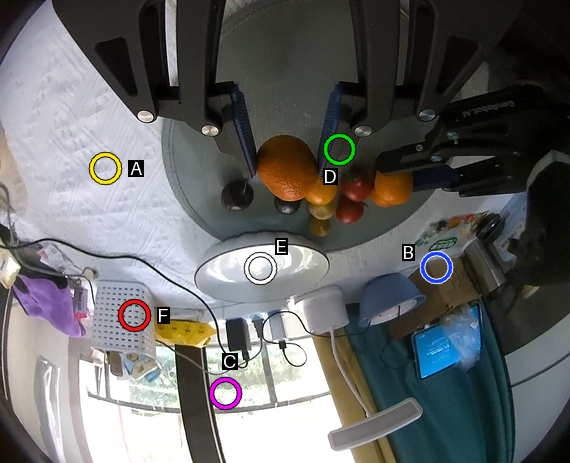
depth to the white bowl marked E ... 30.5cm
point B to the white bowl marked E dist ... 41.7cm
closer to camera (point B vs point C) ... point B
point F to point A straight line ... 22.4cm
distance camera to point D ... 9.1cm
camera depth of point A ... 13.7cm
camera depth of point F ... 24.8cm
